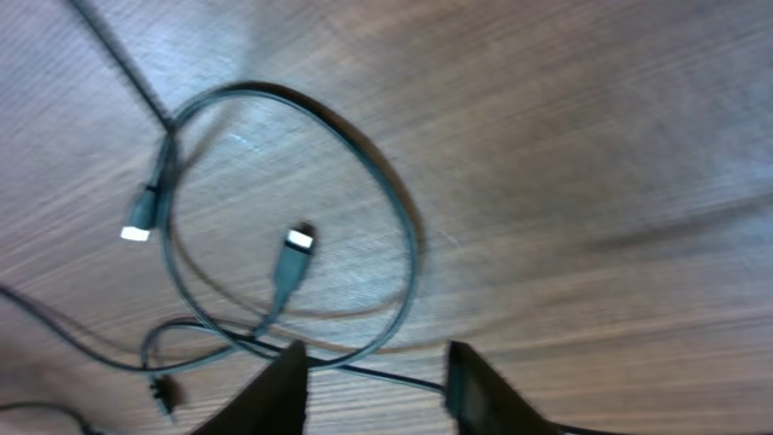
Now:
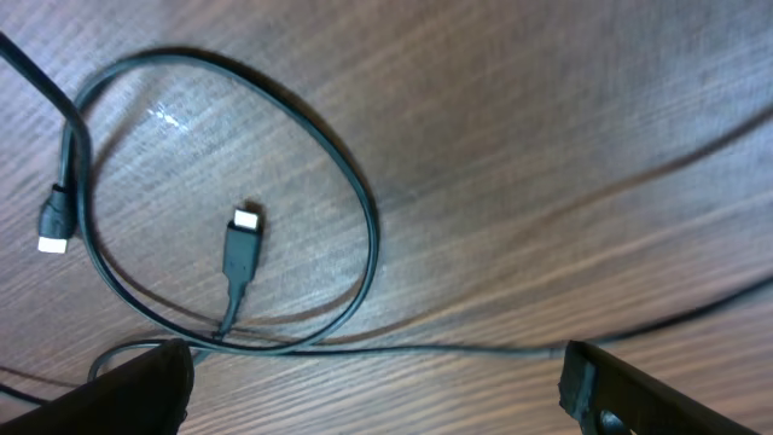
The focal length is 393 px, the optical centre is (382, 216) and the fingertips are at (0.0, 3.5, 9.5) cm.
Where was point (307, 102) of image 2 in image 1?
[377, 148]
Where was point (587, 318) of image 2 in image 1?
[604, 383]
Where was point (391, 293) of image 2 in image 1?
[419, 324]
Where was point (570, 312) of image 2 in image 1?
[588, 374]
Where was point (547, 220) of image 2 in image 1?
[579, 286]
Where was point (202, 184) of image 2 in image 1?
[267, 202]
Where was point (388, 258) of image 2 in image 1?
[421, 292]
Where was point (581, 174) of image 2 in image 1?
[618, 252]
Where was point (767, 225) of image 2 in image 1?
out of view
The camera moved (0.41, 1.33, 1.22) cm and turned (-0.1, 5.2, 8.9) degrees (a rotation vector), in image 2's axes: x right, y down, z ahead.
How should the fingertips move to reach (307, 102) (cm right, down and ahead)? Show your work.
In image 1: (377, 148)
Lens distortion: small
Corrected for the turn = (377, 148) rotated by (0.1, -5.2, -8.9) degrees = (331, 151)
Disparity in y = 151 - 102 = 49 px
Pixels from centre = 151 - 216 = -65 px
Depth = (focal length × move down - pixels from centre × move ahead) / disparity = (393 × 1.33 - (-65) × 1.22) / 49 = (522.69 - (-79.3)) / 49 = 601.99 / 49 = 12.3 cm
Right of the camera = (x - centre x) × depth / focal length = (307 - 382) × 12.3 / 393 = -2.3 cm
Down from the camera = (y - centre y) × depth / focal length = (102 - 216) × 12.3 / 393 = -3.6 cm
Offset = (right, down, depth) - fingertips = (-2.3, -3.6, 12.3) - (0.0, 3.5, 9.5) = (-2.3, -7.1, 2.8) cm
Would the fingertips close on that exact spot? no
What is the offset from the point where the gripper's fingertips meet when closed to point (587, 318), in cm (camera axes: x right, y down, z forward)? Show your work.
In image 1: (604, 383)
Lens distortion: small
Corrected for the turn = (604, 383) rotated by (0.1, -5.2, -8.9) degrees = (581, 342)
Disparity in y = 342 - 318 = 24 px
Pixels from centre = 342 - 216 = 126 px
Depth = (focal length × move down - pixels from centre × move ahead) / disparity = (393 × 1.33 - 126 × 1.22) / 24 = (522.69 - 153.72) / 24 = 368.97 / 24 = 15.4 cm
Right of the camera = (x - centre x) × depth / focal length = (587 - 382) × 15.4 / 393 = 8.0 cm
Down from the camera = (y - centre y) × depth / focal length = (318 - 216) × 15.4 / 393 = 4.0 cm
Offset = (right, down, depth) - fingertips = (8.0, 4.0, 15.4) - (0.0, 3.5, 9.5) = (8.0, 0.5, 5.9) cm
Would the fingertips close on that exact spot? no
